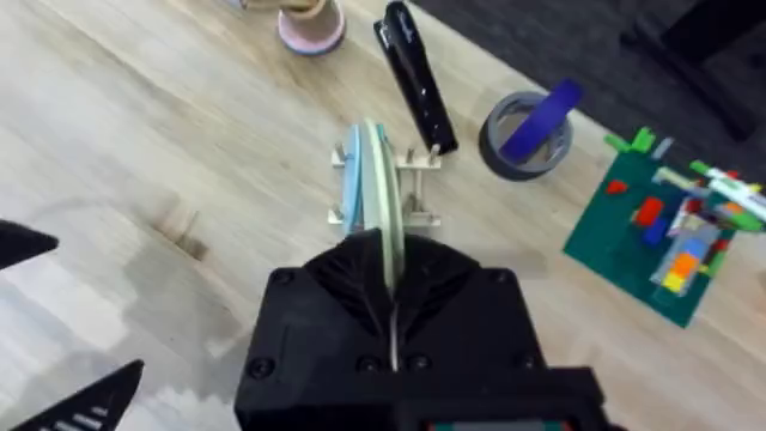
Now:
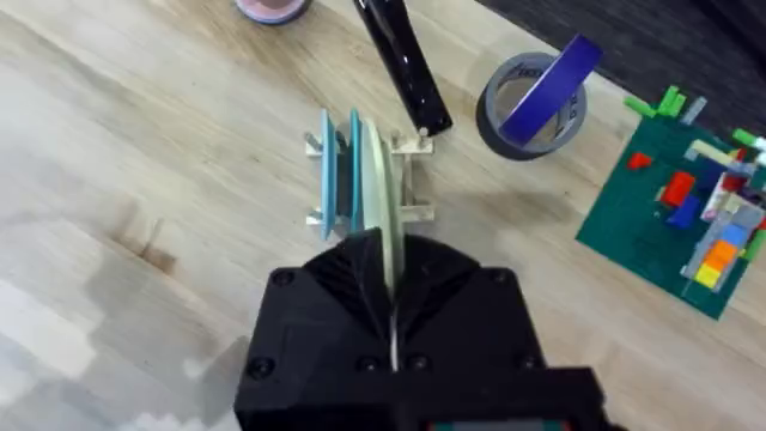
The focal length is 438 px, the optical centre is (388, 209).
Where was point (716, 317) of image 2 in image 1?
[683, 326]
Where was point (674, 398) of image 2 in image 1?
[646, 397]
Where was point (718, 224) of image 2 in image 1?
[681, 239]
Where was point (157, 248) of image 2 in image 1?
[192, 237]
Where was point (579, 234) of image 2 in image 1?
[566, 246]
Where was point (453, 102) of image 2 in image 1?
[459, 128]
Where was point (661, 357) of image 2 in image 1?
[635, 359]
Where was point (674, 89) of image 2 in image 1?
[645, 129]
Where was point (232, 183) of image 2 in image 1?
[264, 185]
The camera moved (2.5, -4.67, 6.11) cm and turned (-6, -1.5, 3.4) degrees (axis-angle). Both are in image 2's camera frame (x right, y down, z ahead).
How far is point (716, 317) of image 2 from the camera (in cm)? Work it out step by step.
In image 1: (683, 326)
Lens distortion: small
With the camera's turn undone = (683, 326) rotated by (6, 1.5, -3.4) degrees = (699, 262)
Parallax in y = 262 - 317 = -55 px
Pixels from centre = 262 - 209 = 53 px
Depth = (focal length * move down - pixels from centre * move ahead) / parallax = (438 * (-4.67) - 53 * 6.11) / (-55) = (-2045.46 - 323.83) / (-55) = -2369.29 / (-55) = 43.1 cm
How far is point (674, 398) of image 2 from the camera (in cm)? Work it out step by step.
In image 1: (646, 397)
Lens distortion: small
With the camera's turn undone = (646, 397) rotated by (6, 1.5, -3.4) degrees = (661, 332)
Parallax in y = 332 - 398 = -66 px
Pixels from centre = 332 - 209 = 123 px
Depth = (focal length * move down - pixels from centre * move ahead) / parallax = (438 * (-4.67) - 123 * 6.11) / (-66) = (-2045.46 - 751.53) / (-66) = -2796.99 / (-66) = 42.4 cm
